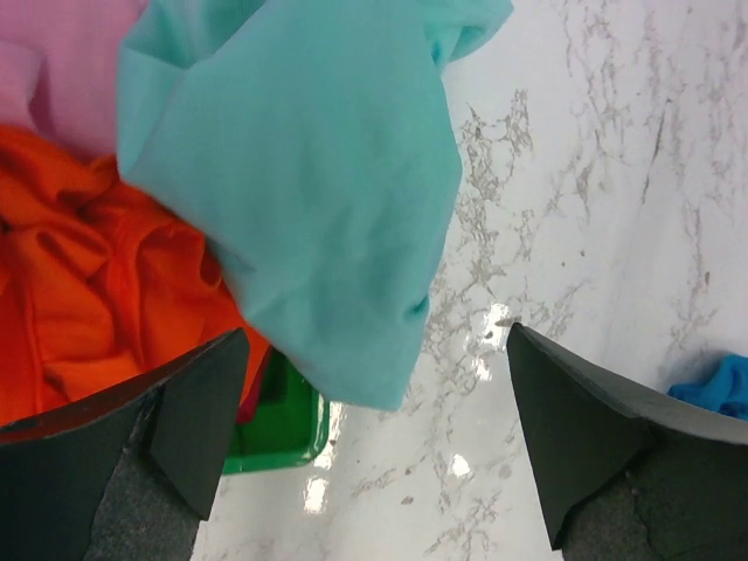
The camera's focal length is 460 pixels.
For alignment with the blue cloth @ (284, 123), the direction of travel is left.
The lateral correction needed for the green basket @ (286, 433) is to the left.
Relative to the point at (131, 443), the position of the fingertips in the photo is higher.
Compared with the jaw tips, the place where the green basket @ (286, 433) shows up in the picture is lower.
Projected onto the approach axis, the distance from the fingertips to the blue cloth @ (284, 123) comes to 78 millimeters.
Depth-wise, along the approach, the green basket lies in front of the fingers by 27 millimeters.
